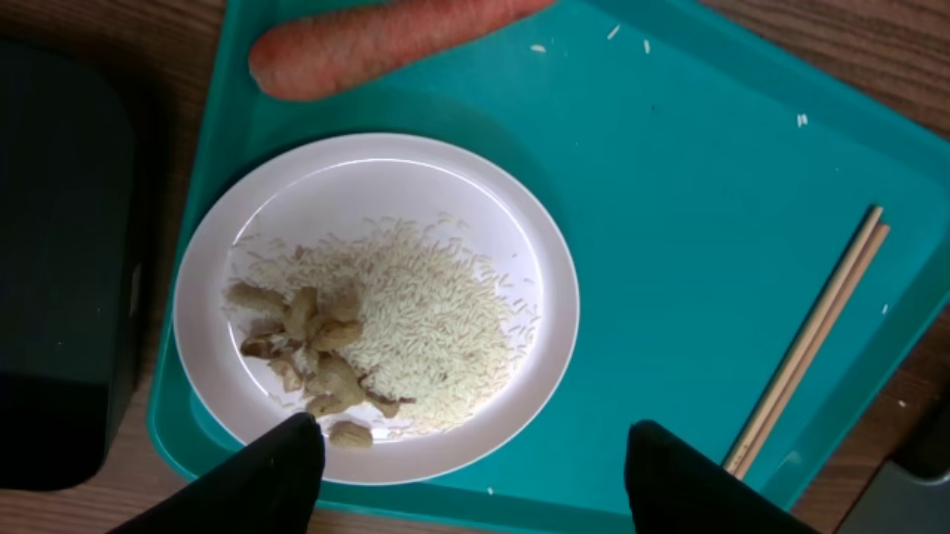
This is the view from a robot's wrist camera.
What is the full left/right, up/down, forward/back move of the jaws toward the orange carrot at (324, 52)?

2.1in left, then 2.6in up, then 4.6in forward

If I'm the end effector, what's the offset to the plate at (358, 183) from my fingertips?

2.0in left, then 0.5in up, then 5.5in forward

